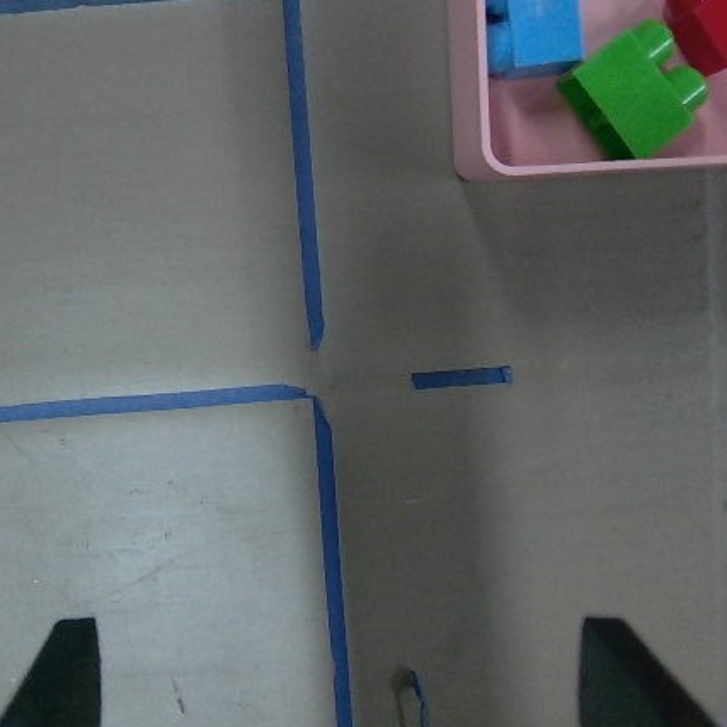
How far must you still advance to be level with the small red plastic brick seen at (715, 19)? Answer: 29.2 centimetres
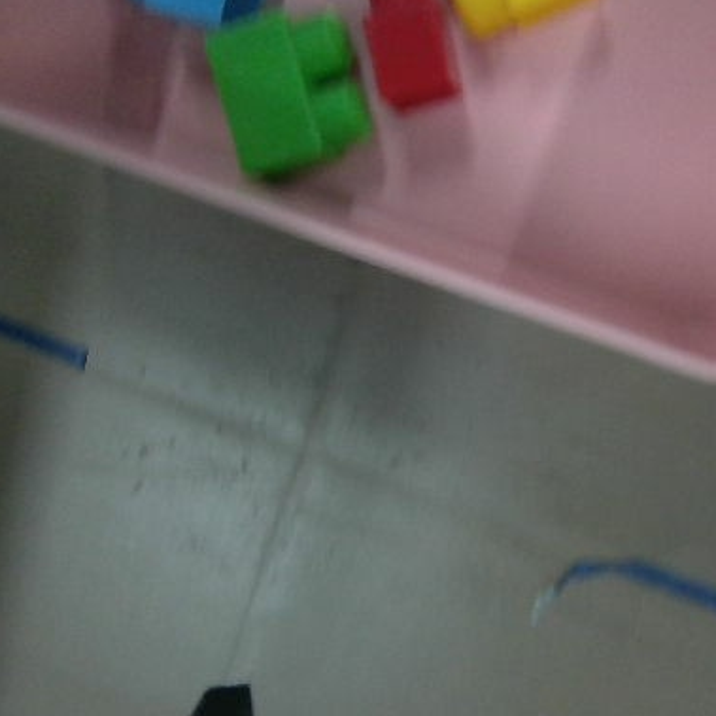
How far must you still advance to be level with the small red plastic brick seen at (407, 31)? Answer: 22.0 centimetres
